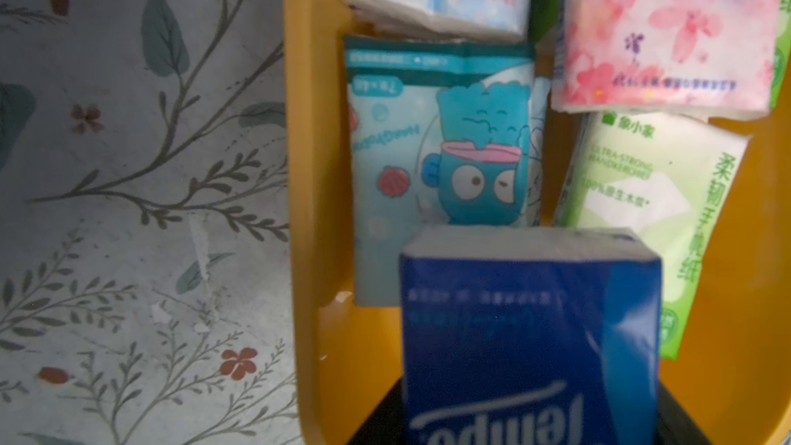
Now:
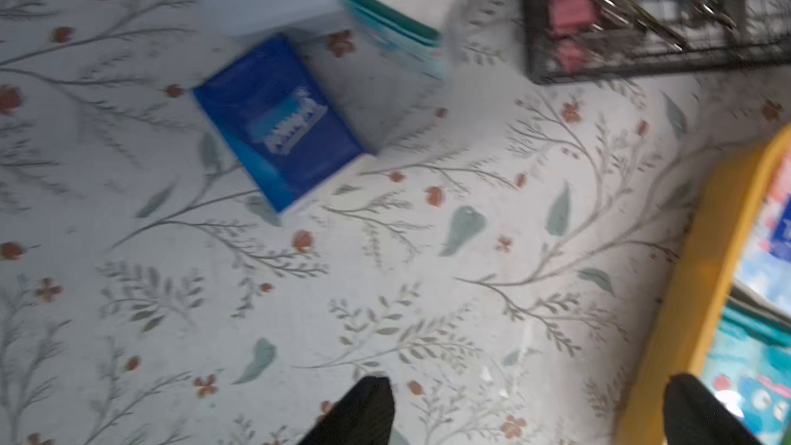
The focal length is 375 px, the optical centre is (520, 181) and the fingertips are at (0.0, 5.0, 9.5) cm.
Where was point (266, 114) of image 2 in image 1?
out of view
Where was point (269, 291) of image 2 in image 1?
out of view
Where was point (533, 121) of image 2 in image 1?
out of view
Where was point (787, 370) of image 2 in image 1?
[493, 117]
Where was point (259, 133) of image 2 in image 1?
out of view
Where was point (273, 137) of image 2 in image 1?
out of view
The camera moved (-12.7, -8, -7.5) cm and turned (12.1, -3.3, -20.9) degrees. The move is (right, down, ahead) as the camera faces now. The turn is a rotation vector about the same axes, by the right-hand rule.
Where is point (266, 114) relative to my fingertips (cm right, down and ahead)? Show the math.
Same point in image 1: out of view, so can't triangulate
Depth ≈ 18.7 cm
Right of the camera = (x - centre x) · depth / focal length = (266 - 520) · 18.7 / 375 = -12.7 cm
Down from the camera = (y - centre y) · depth / focal length = (114 - 181) · 18.7 / 375 = -3.3 cm
Offset = (right, down, depth) - fingertips = (-12.7, -3.3, 18.7) - (0.0, 5.0, 9.5) = (-12.7, -8.3, 9.2) cm
Between the fingers? no
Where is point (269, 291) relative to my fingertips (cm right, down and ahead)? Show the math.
Same point in image 1: out of view, so can't triangulate
Depth ≈ 21.0 cm
Right of the camera ≈ -14.1 cm
Down from the camera ≈ 5.8 cm
Offset = (right, down, depth) - fingertips = (-14.1, 5.8, 21.0) - (0.0, 5.0, 9.5) = (-14.1, 0.8, 11.5) cm
Between the fingers? no
